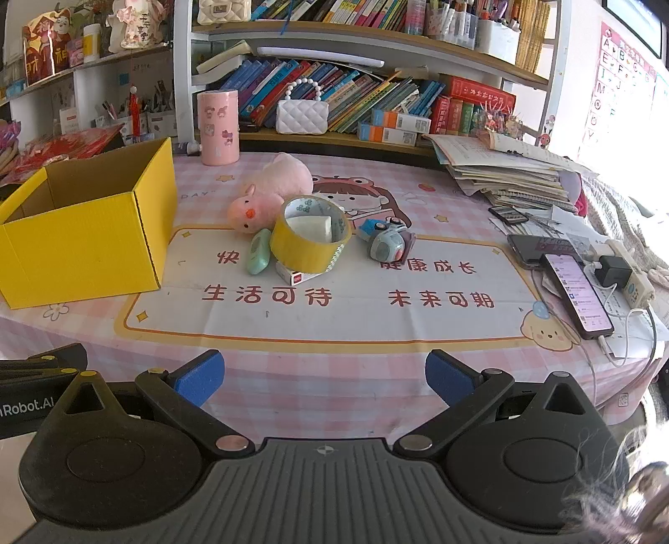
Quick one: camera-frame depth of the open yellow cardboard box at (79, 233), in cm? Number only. 23.6
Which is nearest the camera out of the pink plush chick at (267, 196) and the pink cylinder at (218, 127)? pink plush chick
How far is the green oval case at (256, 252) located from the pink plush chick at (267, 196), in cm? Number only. 8.4
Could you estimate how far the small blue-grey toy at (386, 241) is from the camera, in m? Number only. 0.356
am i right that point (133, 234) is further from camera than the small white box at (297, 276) no
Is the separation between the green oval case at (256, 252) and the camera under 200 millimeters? no
